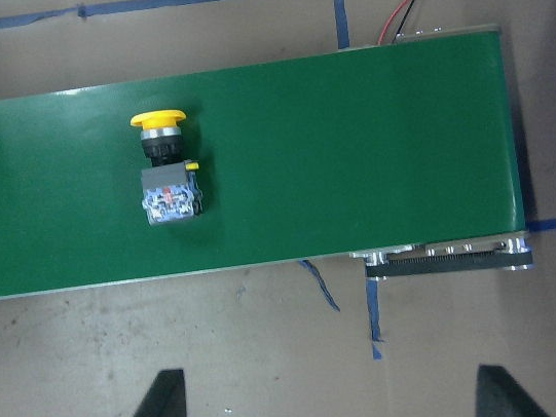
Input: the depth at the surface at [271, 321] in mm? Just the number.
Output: 436
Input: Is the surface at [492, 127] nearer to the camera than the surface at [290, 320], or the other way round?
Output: surface at [492, 127]
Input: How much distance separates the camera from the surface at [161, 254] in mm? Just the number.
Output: 369
